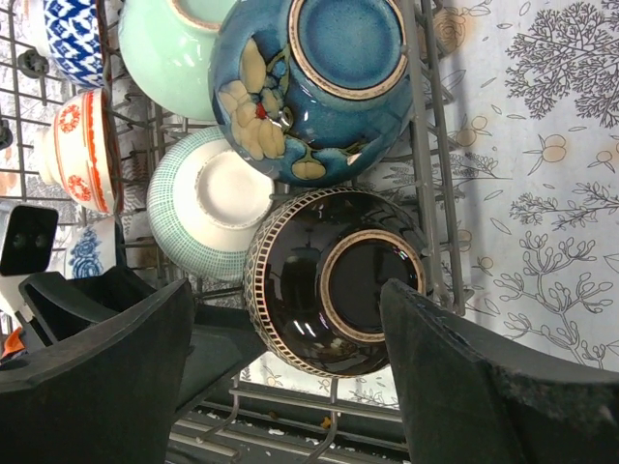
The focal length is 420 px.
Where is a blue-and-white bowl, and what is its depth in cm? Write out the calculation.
Pixel: (80, 58)
Edge pixels: (48, 46), (106, 39)
Span in pixels = sqrt((106 - 48)**2 + (46 - 39)**2) = 58 px
Real span ~ 5.1 cm
Depth = focal length * real span / span in pixels = 420 * 5.1 / 58 = 36.9 cm
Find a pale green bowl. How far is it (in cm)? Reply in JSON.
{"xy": [168, 28], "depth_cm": 25.7}
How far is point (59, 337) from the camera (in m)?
0.20
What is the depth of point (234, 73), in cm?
20.6
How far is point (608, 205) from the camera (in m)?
0.21
